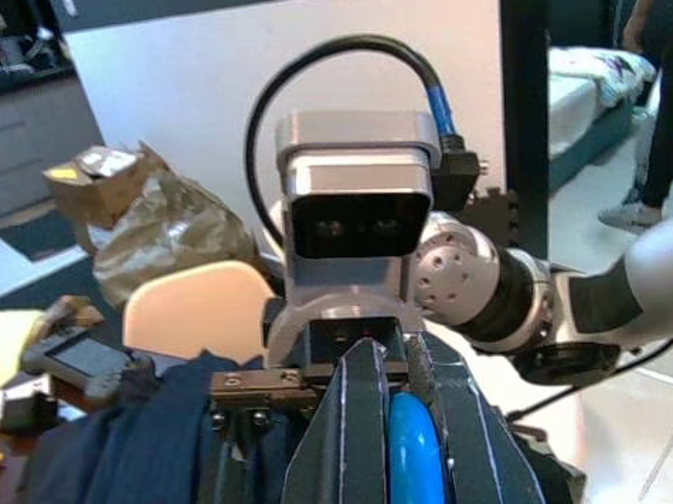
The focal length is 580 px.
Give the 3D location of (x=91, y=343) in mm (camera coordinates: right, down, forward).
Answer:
(-325, 122, 767)

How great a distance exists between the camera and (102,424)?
1.637 feet

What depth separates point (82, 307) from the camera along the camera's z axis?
2.830 ft

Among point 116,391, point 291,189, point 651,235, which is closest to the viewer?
point 291,189

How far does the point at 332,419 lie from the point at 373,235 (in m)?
0.118

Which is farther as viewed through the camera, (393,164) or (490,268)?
(490,268)

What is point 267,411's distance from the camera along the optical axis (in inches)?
8.01

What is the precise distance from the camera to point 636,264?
1.055 ft

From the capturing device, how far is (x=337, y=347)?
203mm

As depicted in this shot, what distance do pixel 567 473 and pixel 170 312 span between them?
2.041 feet

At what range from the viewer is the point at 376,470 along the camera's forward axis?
7.1 cm

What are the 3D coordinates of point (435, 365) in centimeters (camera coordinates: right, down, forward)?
(1.7, 1.9, 9.7)

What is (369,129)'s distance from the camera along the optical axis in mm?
185

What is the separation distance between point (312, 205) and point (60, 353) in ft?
2.246

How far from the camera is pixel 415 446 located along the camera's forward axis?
73 mm

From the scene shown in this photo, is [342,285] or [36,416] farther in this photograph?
[36,416]

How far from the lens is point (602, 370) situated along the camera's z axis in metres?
0.368

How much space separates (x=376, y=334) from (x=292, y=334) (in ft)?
0.116

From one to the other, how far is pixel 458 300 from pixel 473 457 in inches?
10.77

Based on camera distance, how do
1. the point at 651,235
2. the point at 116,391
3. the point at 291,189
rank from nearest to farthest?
the point at 291,189
the point at 651,235
the point at 116,391

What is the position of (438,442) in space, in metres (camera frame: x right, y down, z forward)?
(0.014, 0.026, 0.076)

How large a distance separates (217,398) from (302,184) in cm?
8.1

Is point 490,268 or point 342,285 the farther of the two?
point 490,268
